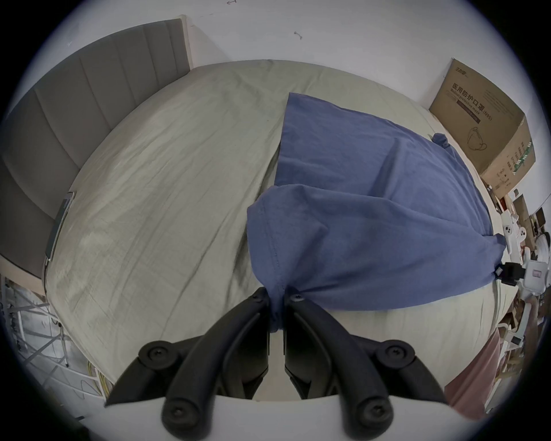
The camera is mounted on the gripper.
[request] Is the surface at (192, 285) out past 7 cm from the camera?
(A) No (B) Yes
[reply] B
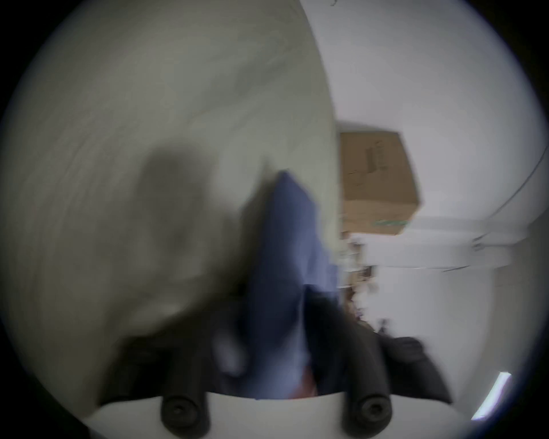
[request] Is the surface at (351, 206) out past 140 cm from the camera?
(A) Yes (B) No
[reply] B
